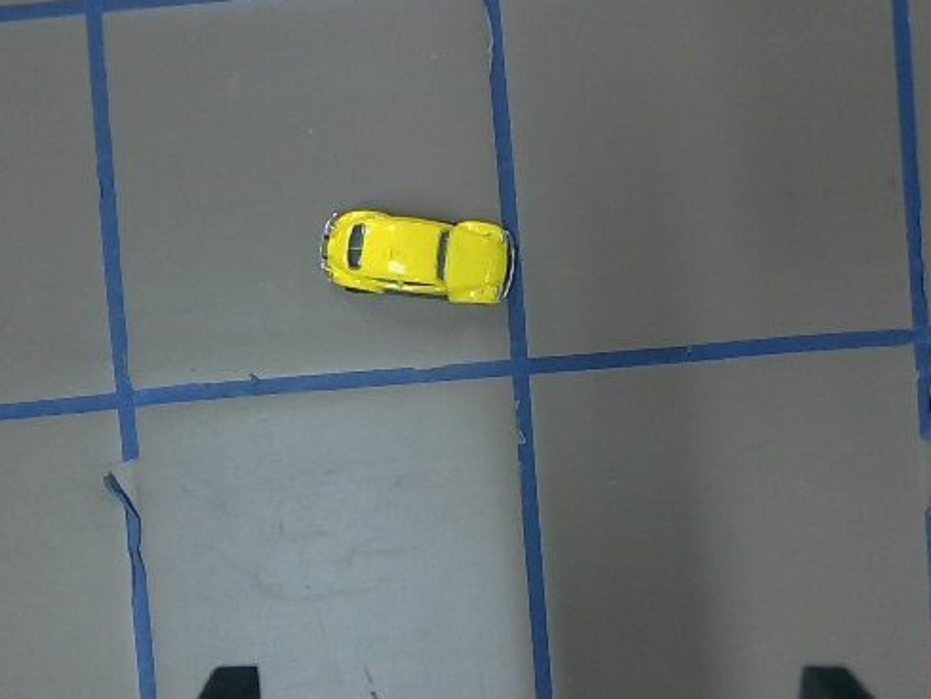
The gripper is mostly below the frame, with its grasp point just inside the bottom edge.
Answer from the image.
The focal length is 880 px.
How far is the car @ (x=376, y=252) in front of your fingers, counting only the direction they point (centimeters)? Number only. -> 35.0
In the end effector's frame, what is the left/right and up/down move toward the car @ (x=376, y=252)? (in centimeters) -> 5.7 left / 8.8 up
